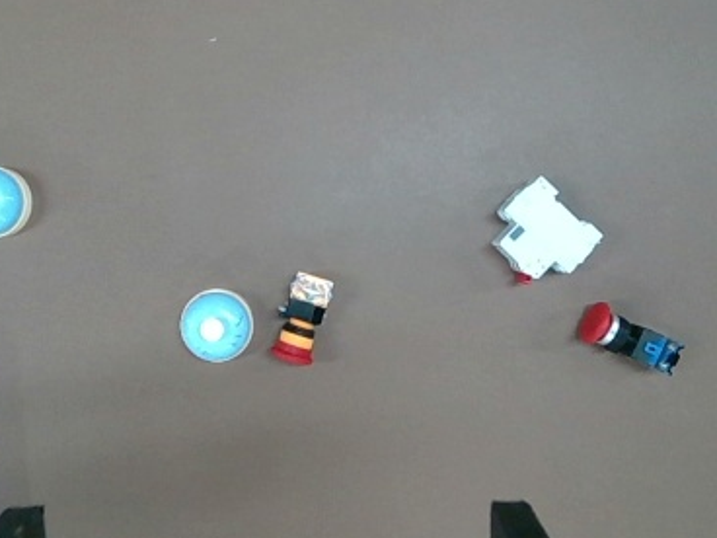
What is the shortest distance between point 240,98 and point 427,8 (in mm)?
184

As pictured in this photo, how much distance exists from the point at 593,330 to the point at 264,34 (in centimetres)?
38.4

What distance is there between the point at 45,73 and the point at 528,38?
433mm

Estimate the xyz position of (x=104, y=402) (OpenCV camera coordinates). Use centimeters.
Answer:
(-22.9, 12.0, 67.1)

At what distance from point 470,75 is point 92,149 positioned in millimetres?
343

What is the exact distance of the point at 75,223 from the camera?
66.4cm

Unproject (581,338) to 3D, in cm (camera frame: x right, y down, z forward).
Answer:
(19.6, 6.1, 67.9)

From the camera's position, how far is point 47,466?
67.2cm

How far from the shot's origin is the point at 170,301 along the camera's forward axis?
0.67 m

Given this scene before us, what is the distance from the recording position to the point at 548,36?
2.186 ft

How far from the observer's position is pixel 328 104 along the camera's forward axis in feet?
2.18

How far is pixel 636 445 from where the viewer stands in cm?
68.4

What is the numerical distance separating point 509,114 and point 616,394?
0.27 metres

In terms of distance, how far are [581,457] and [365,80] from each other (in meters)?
0.38

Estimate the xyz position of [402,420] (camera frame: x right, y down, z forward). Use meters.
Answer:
(0.038, 0.134, 0.679)

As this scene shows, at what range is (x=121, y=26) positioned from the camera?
657mm

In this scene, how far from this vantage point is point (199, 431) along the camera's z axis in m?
0.68

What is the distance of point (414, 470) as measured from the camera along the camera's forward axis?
68.1cm
